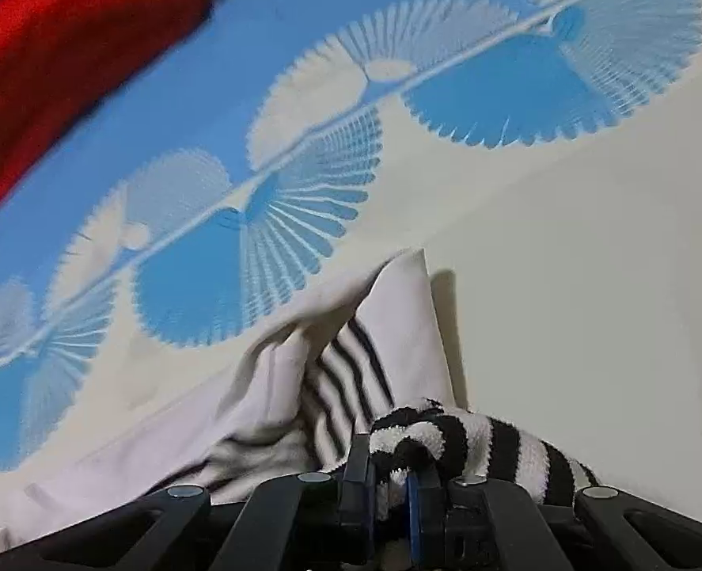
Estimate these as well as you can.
Operator: What's the range from the camera to the point at (518,349)? Don't use digits.
Robot: Thirty centimetres
Operator: What's the range from the camera to the point at (119,424)? Don't use digits.
Robot: Forty-four centimetres
Operator: What's the range from the camera to the point at (354,305)? Don't use digits.
Robot: Thirty-six centimetres
Operator: What's the range from the camera to the point at (445,559)? Don't use digits.
Robot: Nine centimetres
